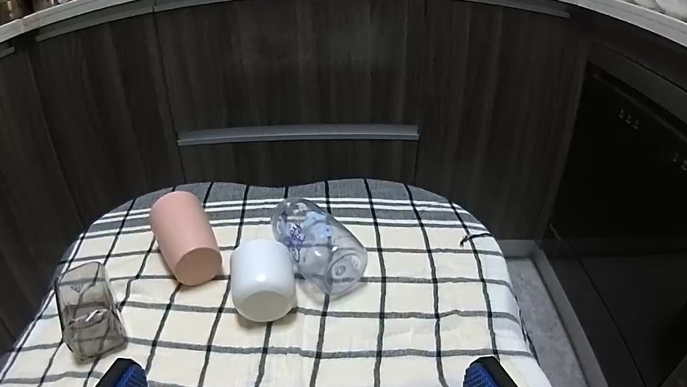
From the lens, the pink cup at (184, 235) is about 18.2 inches away.
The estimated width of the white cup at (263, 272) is 2.5 inches.
